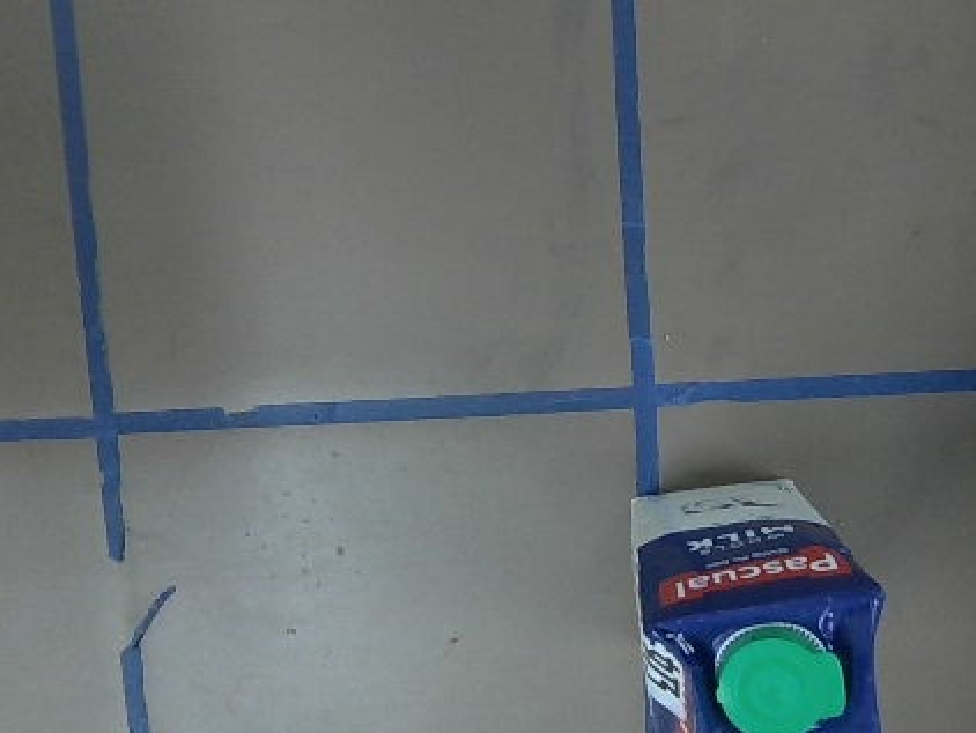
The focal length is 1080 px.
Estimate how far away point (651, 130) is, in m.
0.469
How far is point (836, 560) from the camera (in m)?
0.329
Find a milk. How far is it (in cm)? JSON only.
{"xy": [766, 678], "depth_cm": 30.0}
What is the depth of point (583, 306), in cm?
48.0
